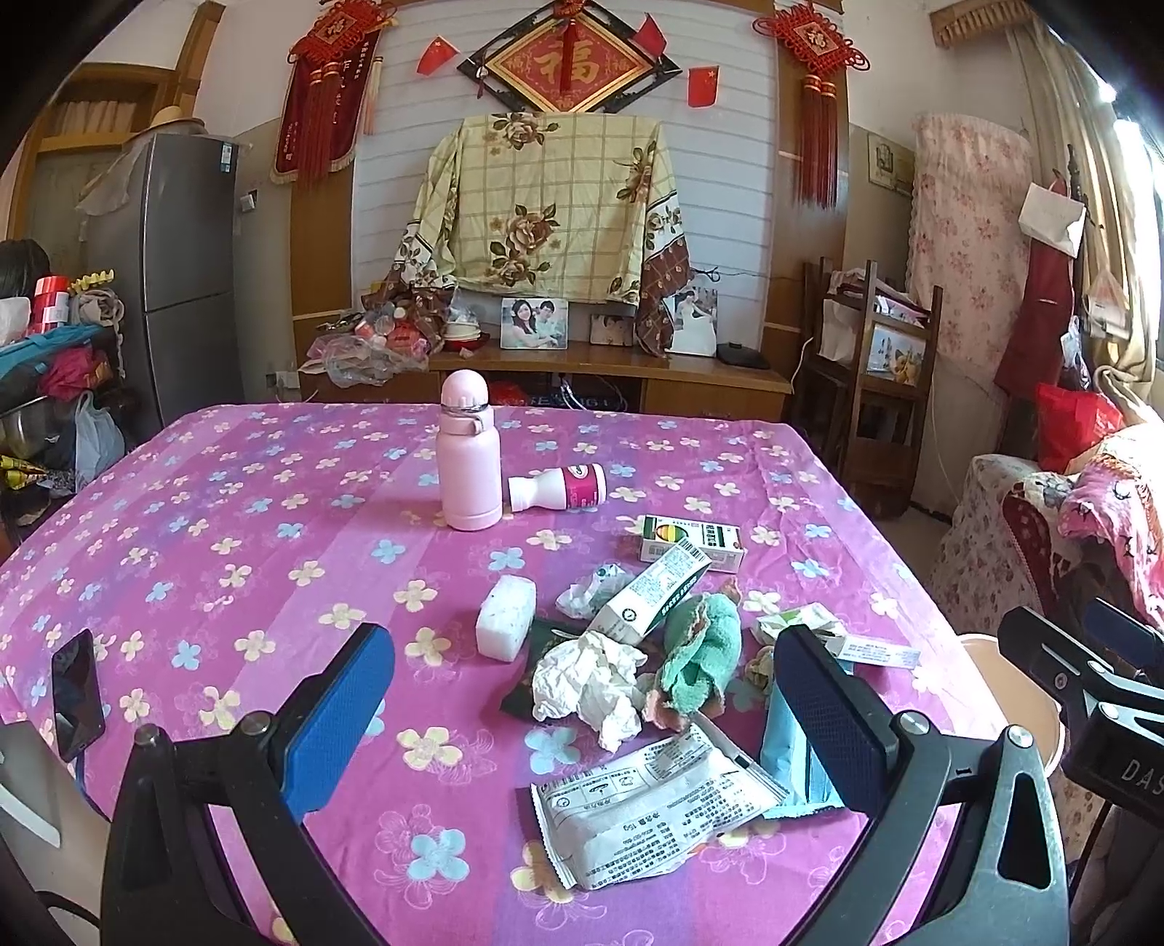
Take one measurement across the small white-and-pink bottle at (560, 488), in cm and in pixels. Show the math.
Physical span ≈ 11.4 cm
Opposite edges: (505, 493), (606, 485)
Span in the image = √((606 − 505)² + (493 − 485)²) = 101 px
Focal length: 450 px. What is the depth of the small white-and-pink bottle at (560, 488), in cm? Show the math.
Depth = focal length × physical span / span in the image = 450 × 11.4 / 101 = 50.8 cm
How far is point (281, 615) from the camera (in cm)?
33.4
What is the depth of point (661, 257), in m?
1.366
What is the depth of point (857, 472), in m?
1.349
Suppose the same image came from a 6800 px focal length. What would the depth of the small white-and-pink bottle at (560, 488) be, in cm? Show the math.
Depth = focal length × physical span / span in the image = 6800 × 11.4 / 101 = 767.5 cm
